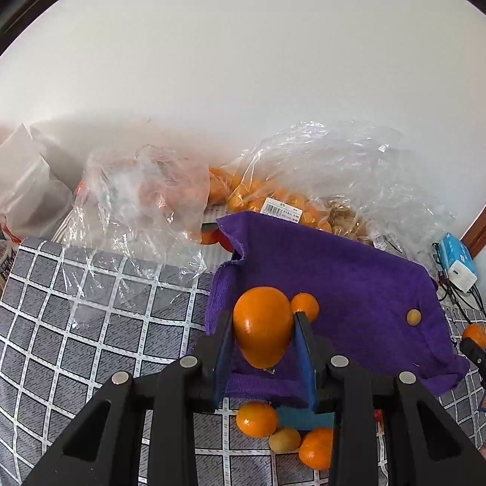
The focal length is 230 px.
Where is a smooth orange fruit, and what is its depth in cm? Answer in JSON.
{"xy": [257, 419], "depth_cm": 14.7}
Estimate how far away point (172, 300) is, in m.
0.218
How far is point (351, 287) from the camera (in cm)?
29.9
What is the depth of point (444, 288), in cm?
38.7
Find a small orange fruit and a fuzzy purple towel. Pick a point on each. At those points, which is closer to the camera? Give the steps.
Small orange fruit: at (303, 303), depth ~ 23.0 cm
Fuzzy purple towel: at (365, 289), depth ~ 30.3 cm
Compare the depths: 23.0 < 30.3
Closer: small orange fruit
